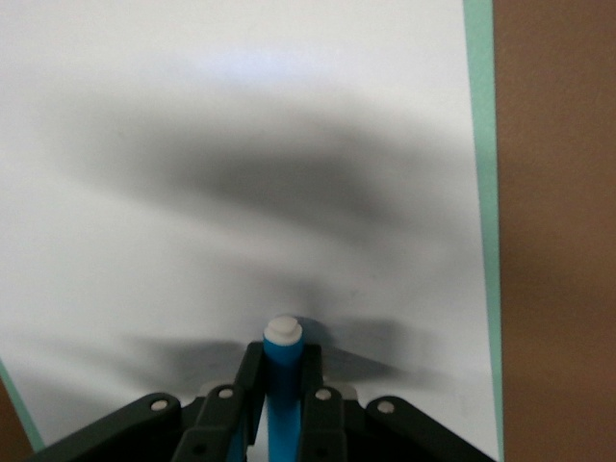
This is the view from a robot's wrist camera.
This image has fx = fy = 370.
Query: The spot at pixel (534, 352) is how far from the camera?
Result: about 16.0 cm
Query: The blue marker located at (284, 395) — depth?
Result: about 14.8 cm
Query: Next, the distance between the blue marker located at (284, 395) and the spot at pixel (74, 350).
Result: about 9.5 cm
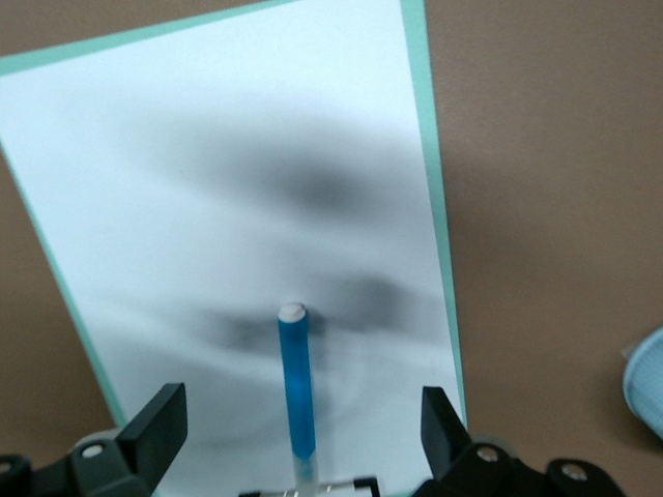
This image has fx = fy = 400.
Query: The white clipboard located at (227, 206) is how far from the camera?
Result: about 21.5 cm
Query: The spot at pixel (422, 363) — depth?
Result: about 24.2 cm
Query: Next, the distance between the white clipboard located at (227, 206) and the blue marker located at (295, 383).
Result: about 10.7 cm
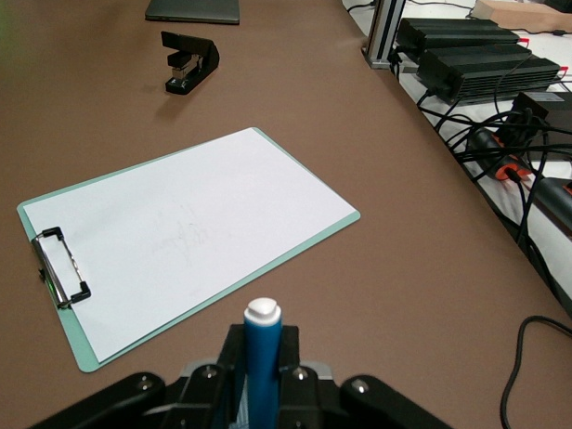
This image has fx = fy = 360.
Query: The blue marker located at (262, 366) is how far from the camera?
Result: about 14.4 cm
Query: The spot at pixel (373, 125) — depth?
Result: about 56.9 cm
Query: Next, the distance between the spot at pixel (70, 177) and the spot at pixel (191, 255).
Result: about 19.4 cm
